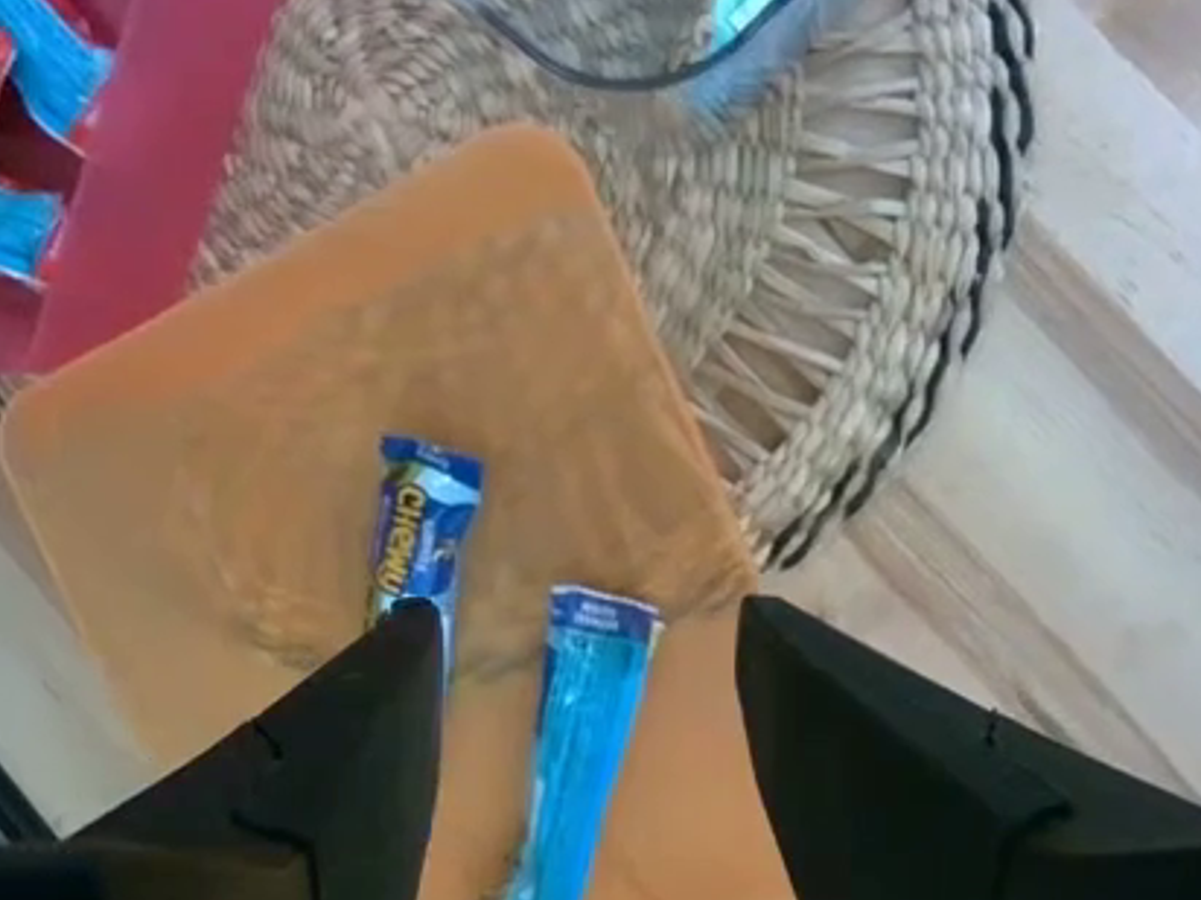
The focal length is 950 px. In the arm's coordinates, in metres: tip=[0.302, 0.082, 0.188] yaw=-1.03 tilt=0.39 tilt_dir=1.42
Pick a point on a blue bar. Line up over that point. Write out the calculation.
Blue bar: at (569, 755)
Where the gripper would land: (742, 479)
Gap right in the image ≈ -0.047 m
Gap up in the image ≈ -0.085 m
Image right, in the arm's axes = (cos(yaw), sin(yaw)) = (cos(-1.03), sin(-1.03)) = (0.515, -0.857)
Image up, in the arm's axes = (-sin(yaw), cos(yaw)) = (0.857, 0.515)
Move = gap right × image right + gap up × image up = -0.047 × (0.515, -0.857) + (-0.085) × (0.857, 0.515) = (-0.097, -0.003) m
Goal = tip + move = (0.302, 0.082) + (-0.097, -0.003) = (0.205, 0.079) m
Length of the move = √((-0.097)² + (-0.003)²) = 0.097 m
Lined up to begin with (within 0.02 m)? 0.097 ≥ 0.02, so no
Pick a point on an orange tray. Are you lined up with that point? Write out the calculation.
Orange tray: at (292, 377)
Where the gripper would land: (742, 479)
Gap right in the image ≈ -0.148 m
Gap up in the image ≈ 0.031 m
Image right, in the arm's axes = (cos(yaw), sin(yaw)) = (cos(-1.03), sin(-1.03)) = (0.515, -0.857)
Image up, in the arm's axes = (-sin(yaw), cos(yaw)) = (0.857, 0.515)
Move = gap right × image right + gap up × image up = -0.148 × (0.515, -0.857) + 0.031 × (0.857, 0.515) = (-0.050, 0.143) m
Goal = tip + move = (0.302, 0.082) + (-0.050, 0.143) = (0.252, 0.225) m
Length of the move = √((-0.050)² + 0.143²) = 0.151 m
Lined up (within 0.02 m)? 0.151 ≥ 0.02, so no
